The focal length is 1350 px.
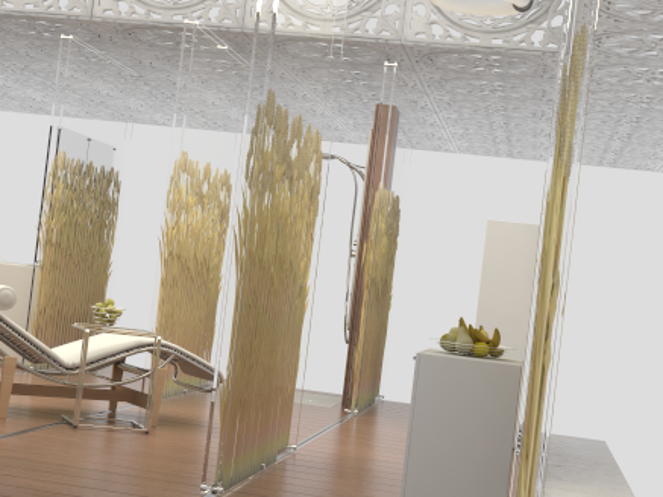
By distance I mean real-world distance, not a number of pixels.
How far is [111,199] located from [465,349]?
23.6 feet

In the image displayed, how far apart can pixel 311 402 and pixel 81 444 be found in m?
4.35

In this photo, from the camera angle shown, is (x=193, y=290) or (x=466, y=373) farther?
(x=193, y=290)

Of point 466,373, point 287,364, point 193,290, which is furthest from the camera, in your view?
point 193,290

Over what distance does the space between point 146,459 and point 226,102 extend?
4322 mm

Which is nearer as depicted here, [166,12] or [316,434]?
[316,434]

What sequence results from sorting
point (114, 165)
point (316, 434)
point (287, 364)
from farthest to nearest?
1. point (114, 165)
2. point (316, 434)
3. point (287, 364)

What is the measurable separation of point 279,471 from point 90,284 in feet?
16.9

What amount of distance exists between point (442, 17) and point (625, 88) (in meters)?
1.89

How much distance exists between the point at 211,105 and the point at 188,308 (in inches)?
58.2

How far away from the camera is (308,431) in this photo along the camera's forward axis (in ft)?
27.7

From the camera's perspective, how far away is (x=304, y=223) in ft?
22.2

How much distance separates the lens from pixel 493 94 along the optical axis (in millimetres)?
12157

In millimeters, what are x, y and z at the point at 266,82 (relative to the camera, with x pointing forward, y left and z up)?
(5576, 272, 689)

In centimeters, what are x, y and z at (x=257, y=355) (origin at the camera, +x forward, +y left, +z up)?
(596, 33, -47)

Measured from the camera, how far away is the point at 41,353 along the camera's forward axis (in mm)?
7352

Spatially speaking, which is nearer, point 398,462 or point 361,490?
point 361,490

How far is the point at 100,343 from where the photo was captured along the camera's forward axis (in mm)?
7814

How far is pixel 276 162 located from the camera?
5.93 m

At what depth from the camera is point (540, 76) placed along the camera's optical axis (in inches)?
434

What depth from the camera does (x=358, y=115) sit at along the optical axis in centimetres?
1466

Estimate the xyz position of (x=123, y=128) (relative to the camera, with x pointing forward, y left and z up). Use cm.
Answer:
(1172, 183, 106)

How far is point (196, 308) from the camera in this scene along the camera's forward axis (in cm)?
988
